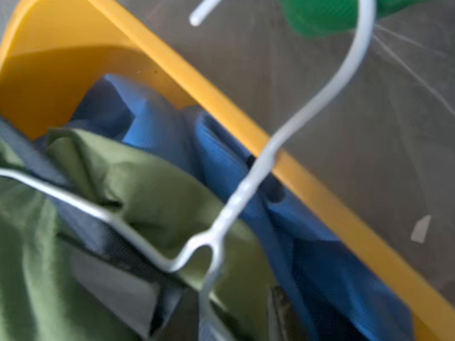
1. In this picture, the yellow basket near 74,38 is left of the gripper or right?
From what I can see, left.
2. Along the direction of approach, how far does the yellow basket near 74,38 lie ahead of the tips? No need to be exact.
0.11 meters.
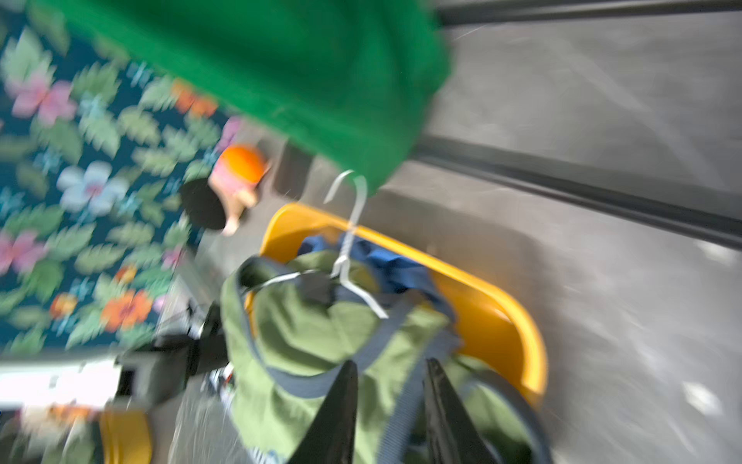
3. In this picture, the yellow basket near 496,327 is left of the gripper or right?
From what I can see, right.
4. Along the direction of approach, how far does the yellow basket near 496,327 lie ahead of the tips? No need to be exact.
0.13 meters.
